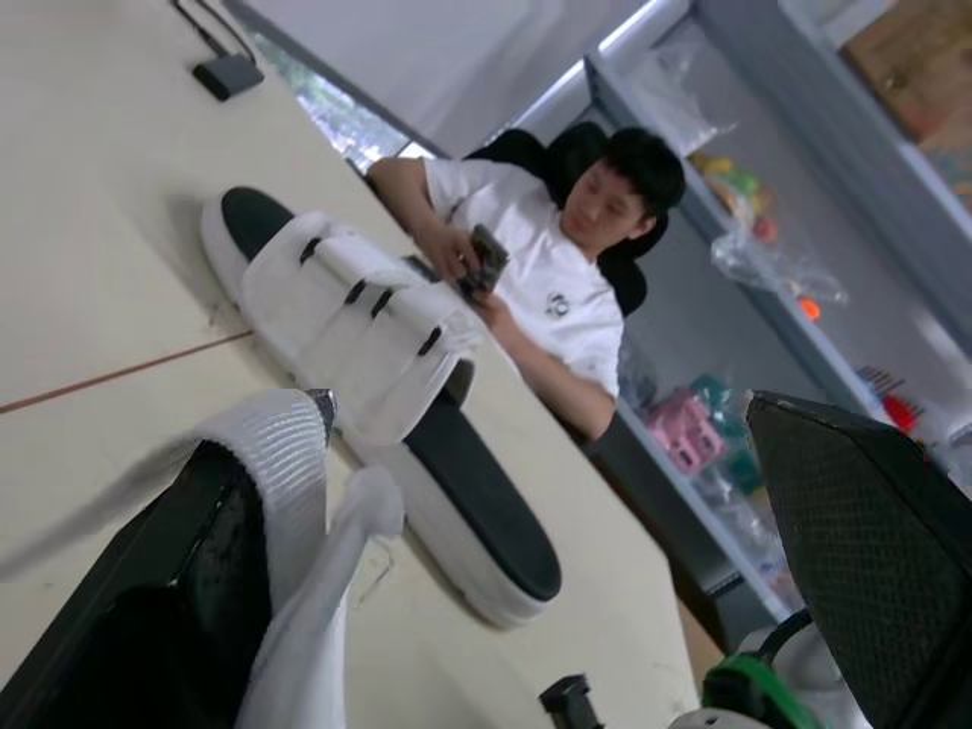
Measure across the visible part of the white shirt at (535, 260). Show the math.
True size ≈ 51.3 cm
Opposite edges: (463, 161), (617, 373)
Apparent size = √((617 − 463)² + (373 − 161)²) = 262 px
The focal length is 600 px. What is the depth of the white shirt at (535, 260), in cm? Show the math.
Distance = focal length × true size ÷ apparent size = 600 × 51.3 ÷ 262 = 117.5 cm
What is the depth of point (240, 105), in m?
0.434
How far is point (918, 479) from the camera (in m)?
0.065
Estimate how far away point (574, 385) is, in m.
1.085
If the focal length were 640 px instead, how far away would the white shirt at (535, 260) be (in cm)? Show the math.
Distance = focal length × true size ÷ apparent size = 640 × 51.3 ÷ 262 = 125.3 cm
